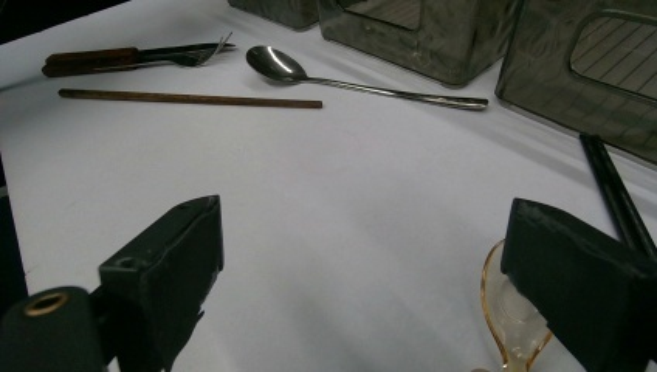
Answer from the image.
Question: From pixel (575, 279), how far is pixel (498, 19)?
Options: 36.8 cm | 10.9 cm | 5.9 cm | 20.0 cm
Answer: 20.0 cm

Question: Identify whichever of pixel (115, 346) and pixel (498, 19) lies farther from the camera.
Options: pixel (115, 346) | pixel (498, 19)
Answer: pixel (498, 19)

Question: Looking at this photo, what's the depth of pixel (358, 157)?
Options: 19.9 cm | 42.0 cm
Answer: 19.9 cm

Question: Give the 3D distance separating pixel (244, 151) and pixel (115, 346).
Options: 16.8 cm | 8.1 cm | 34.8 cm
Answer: 16.8 cm

